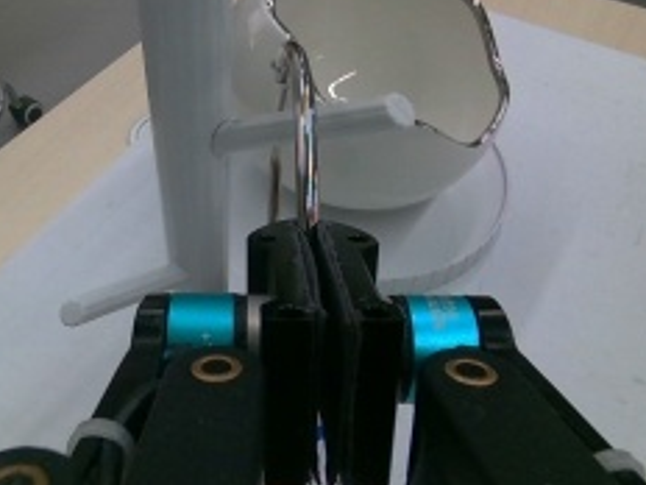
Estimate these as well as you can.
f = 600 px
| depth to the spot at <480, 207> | 320 millimeters |
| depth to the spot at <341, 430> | 82 millimeters |
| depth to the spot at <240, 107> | 249 millimeters |
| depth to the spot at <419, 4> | 313 millimeters |
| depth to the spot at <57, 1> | 1556 millimeters |
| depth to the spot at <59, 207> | 314 millimeters |
